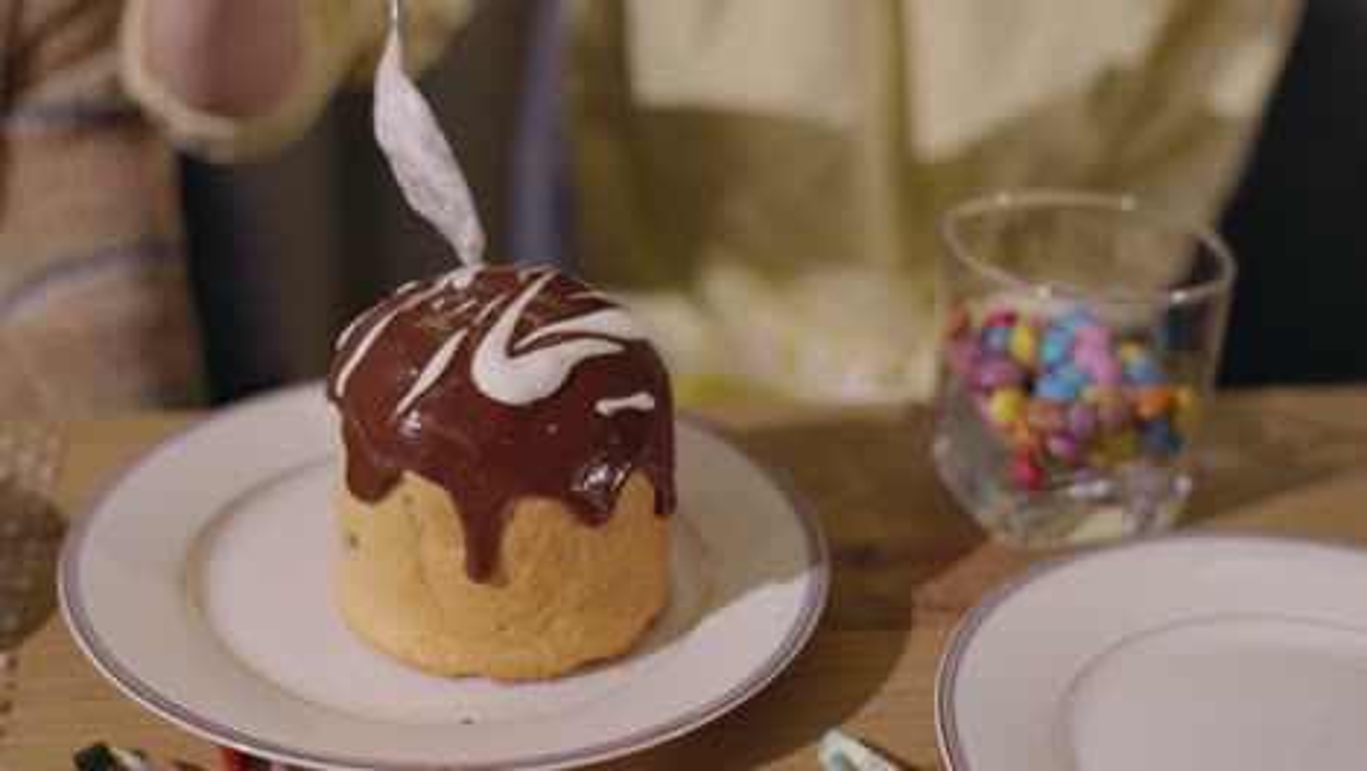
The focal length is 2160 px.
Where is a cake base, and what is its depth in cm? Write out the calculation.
Pixel: (524, 591)
Endpoints: (337, 579), (667, 585)
Span in the image = sqrt((667 - 337)**2 + (585 - 579)**2) = 330 px
Physical span ~ 9.0 cm
Distance = focal length * physical span / span in the image = 2160 * 9.0 / 330 = 58.9 cm
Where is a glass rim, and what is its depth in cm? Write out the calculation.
Pixel: (1090, 205)
Endpoints: (944, 223), (1237, 270)
Span in the image = sqrt((1237 - 944)**2 + (270 - 223)**2) = 297 px
Physical span ~ 10.0 cm
Distance = focal length * physical span / span in the image = 2160 * 10.0 / 297 = 72.7 cm
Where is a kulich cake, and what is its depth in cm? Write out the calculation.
Pixel: (500, 474)
Endpoints: (492, 267), (512, 679)
Span in the image = sqrt((512 - 492)**2 + (679 - 267)**2) = 412 px
Physical span ~ 11.1 cm
Distance = focal length * physical span / span in the image = 2160 * 11.1 / 412 = 58.2 cm
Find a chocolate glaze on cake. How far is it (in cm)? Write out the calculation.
Pixel: (503, 398)
Endpoints: (328, 375), (673, 422)
Span in the image = sqrt((673 - 328)**2 + (422 - 375)**2) = 348 px
Physical span ~ 9.3 cm
Distance = focal length * physical span / span in the image = 2160 * 9.3 / 348 = 57.7 cm
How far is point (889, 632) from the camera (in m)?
0.62
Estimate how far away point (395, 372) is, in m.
0.58
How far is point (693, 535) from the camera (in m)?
0.65
